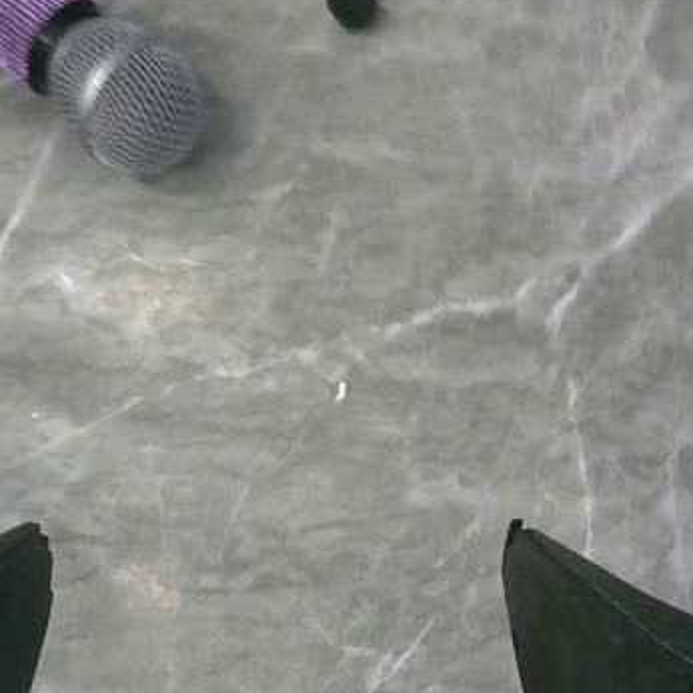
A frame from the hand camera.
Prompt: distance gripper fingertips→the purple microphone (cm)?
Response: 19.8 cm

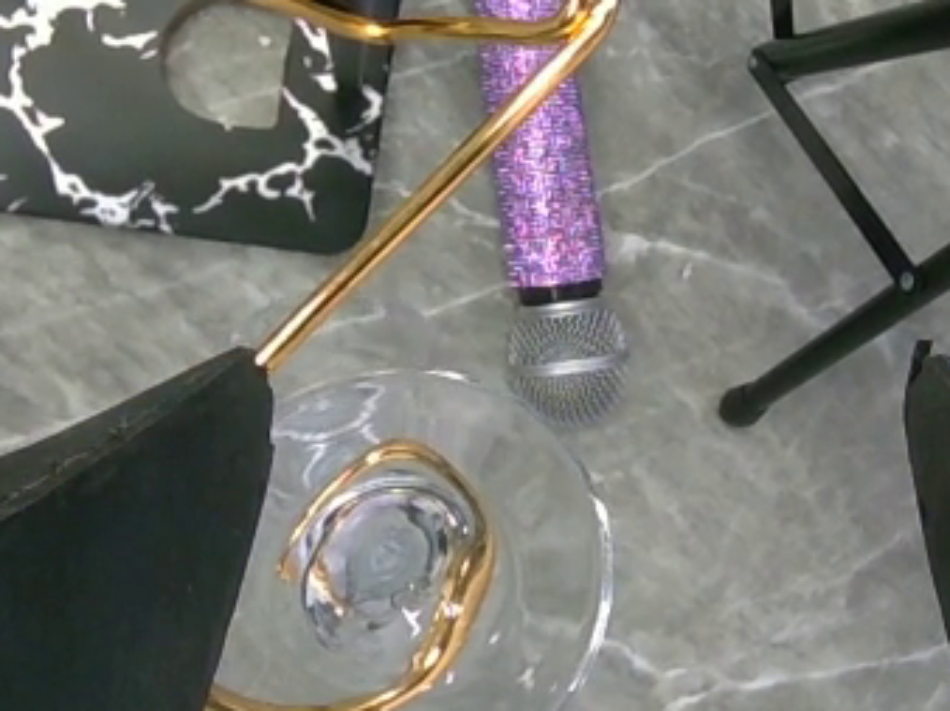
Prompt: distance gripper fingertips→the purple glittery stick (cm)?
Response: 30.2 cm

